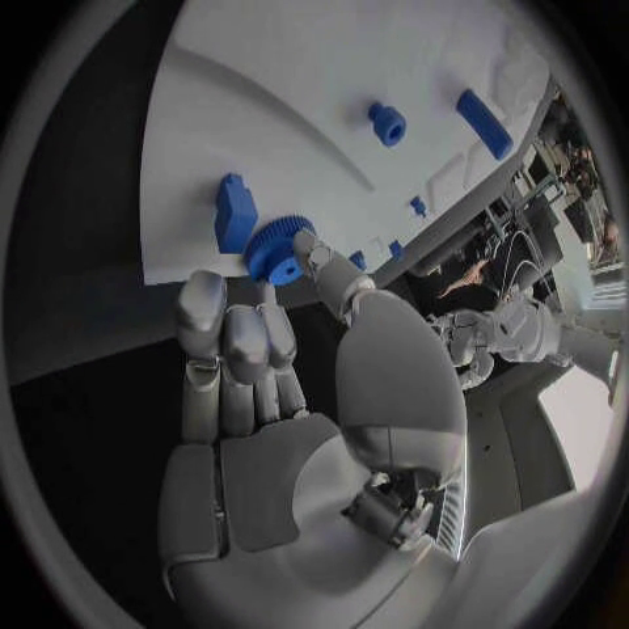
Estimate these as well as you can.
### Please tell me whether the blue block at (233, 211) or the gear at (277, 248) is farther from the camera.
Farther: the gear

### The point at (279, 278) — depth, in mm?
Around 137 millimetres.

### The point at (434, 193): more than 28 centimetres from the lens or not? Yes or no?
no

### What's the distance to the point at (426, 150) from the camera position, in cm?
10.4 centimetres or so.

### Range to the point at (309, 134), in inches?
Roughly 2.8 inches.

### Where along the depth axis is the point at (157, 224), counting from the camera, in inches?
The depth is 2.7 inches.

